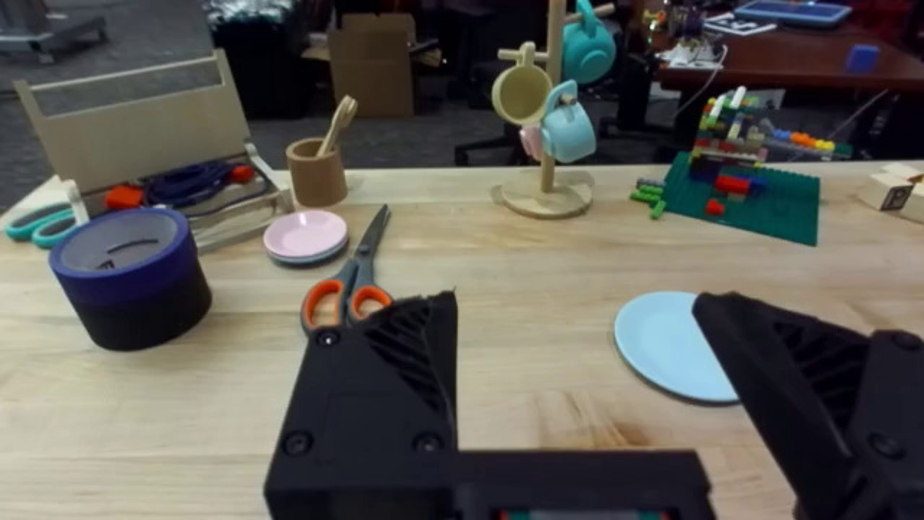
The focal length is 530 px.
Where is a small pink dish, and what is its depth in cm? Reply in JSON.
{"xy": [306, 233], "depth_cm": 52.9}
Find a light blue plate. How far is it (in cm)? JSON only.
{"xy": [661, 345], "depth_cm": 40.6}
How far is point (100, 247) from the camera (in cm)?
41.4
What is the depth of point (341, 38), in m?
2.955
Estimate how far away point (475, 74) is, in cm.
222.6
